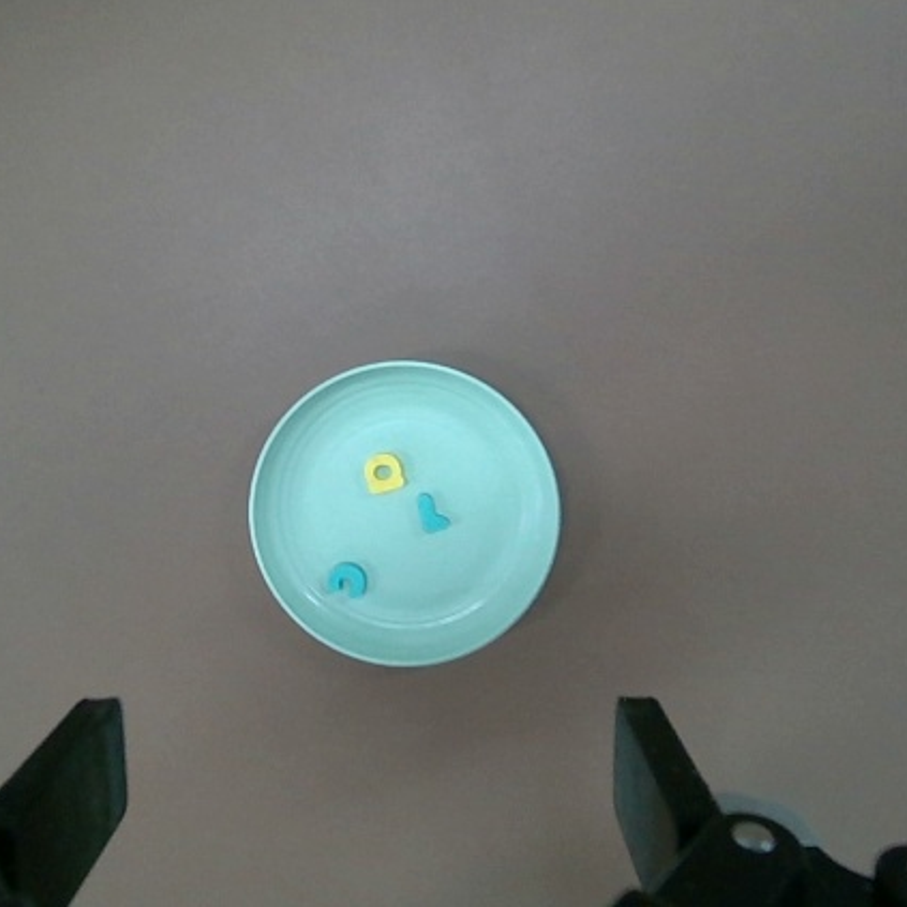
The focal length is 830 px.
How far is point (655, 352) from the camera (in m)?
0.539
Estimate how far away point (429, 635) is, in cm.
54.6
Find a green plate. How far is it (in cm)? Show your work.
Location: (453, 547)
Opposite edges: (296, 404), (513, 621)
Span in the image = √((513 - 296)² + (621 - 404)²) = 307 px
Physical span ≈ 19.6 cm
Depth = focal length × physical span / span in the image = 830 × 19.6 / 307 = 53.0 cm
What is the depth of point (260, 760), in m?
0.571
